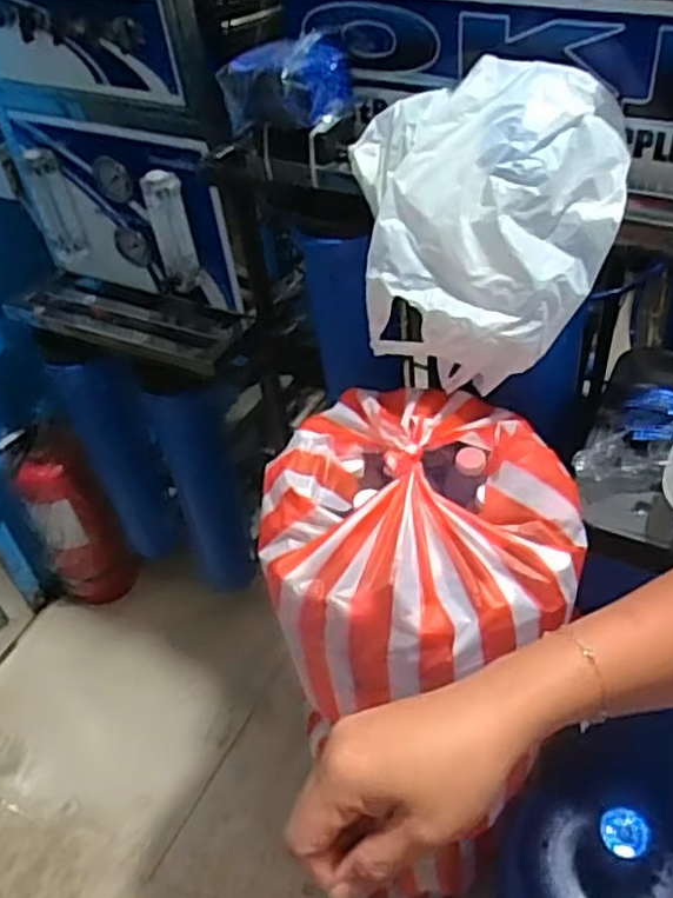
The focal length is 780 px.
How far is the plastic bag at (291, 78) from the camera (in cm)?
84.0
